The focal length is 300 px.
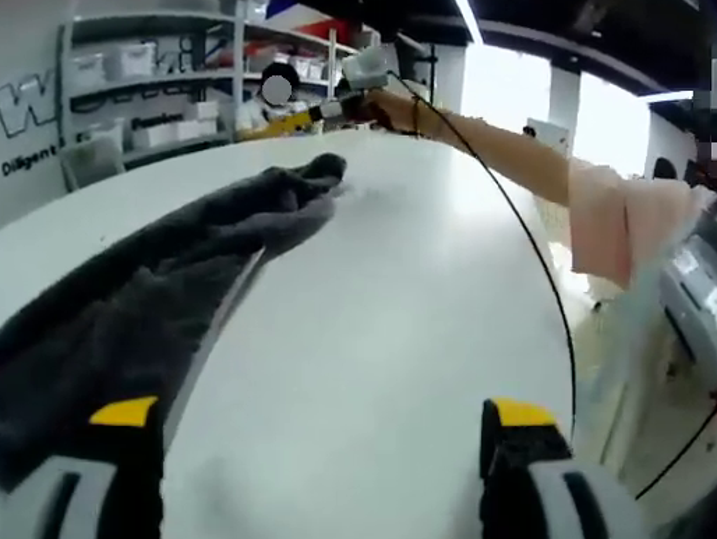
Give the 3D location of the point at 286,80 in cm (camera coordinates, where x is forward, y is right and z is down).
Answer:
(150.0, -41.9, -116.9)

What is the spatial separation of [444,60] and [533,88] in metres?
1.810

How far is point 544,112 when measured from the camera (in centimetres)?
410.4

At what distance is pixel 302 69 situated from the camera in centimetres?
275.0

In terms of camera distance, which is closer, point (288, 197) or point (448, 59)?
point (288, 197)

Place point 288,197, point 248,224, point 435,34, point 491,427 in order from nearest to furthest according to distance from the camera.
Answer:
point 491,427, point 248,224, point 288,197, point 435,34

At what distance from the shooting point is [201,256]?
27.3cm

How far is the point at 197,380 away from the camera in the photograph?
6.63 inches

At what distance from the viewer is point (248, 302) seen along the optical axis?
9.75 inches

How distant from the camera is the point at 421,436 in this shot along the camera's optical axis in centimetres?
15.5

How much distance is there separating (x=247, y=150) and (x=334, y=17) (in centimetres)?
438.3

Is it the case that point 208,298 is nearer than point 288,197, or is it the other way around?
point 208,298

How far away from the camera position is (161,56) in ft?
5.589

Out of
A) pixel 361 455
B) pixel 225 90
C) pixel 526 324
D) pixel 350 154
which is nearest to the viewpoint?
pixel 361 455

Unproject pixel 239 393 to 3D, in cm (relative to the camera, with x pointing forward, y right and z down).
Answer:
(16.8, -7.6, 8.1)

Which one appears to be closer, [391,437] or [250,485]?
[250,485]

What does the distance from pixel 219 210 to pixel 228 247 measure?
0.105 m

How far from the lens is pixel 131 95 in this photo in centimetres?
162.6

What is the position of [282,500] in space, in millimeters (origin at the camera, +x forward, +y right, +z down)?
(113, -36, 119)

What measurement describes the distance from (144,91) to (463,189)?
9.045 feet

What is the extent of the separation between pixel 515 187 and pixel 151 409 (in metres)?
0.956

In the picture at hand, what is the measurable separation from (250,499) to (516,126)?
601.8cm

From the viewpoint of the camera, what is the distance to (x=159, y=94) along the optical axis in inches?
73.90
